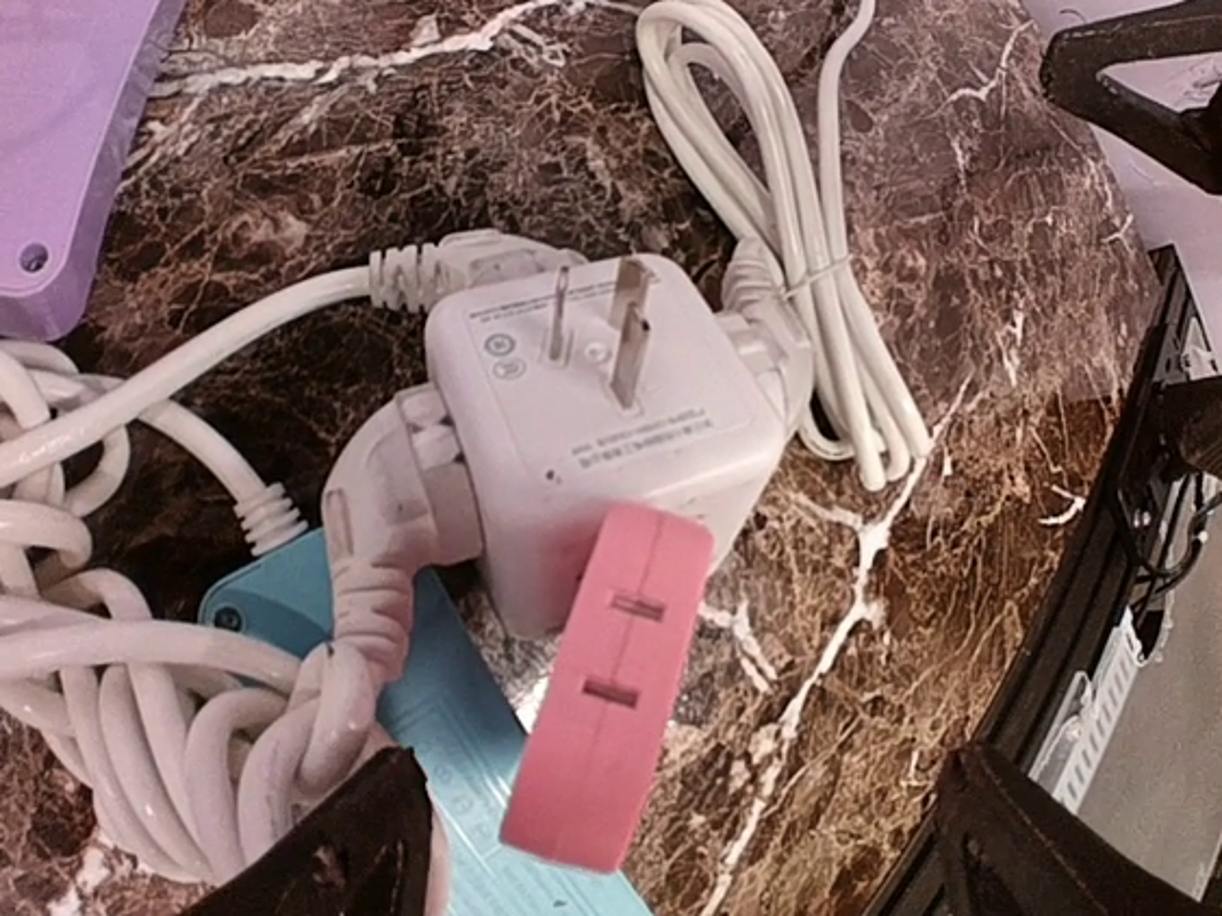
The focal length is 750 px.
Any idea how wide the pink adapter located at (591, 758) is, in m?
0.016

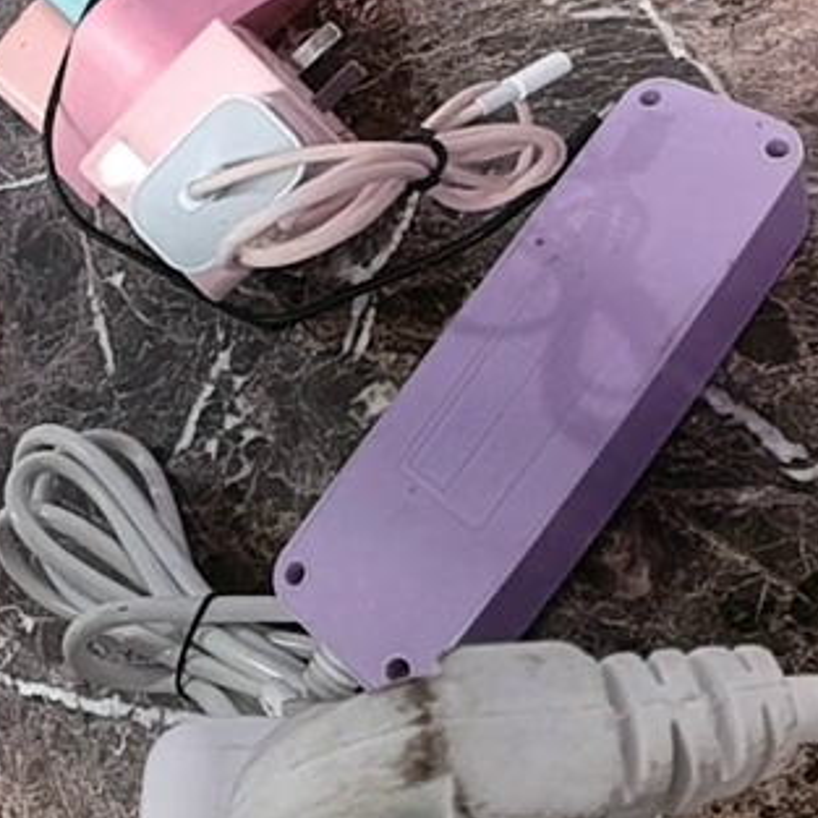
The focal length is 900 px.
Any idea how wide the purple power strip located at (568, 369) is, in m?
0.055

